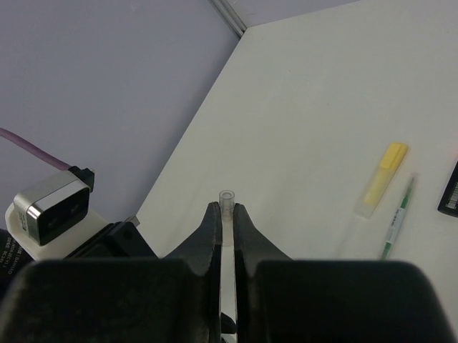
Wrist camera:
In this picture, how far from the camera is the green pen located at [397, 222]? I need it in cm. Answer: The green pen located at [397, 222] sits about 35.3 centimetres away.
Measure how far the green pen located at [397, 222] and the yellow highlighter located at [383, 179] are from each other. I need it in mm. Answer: Roughly 62 millimetres in a straight line.
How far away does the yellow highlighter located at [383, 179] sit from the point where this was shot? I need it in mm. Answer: I'd estimate 383 millimetres.
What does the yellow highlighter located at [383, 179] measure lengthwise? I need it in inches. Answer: That's around 4.6 inches.
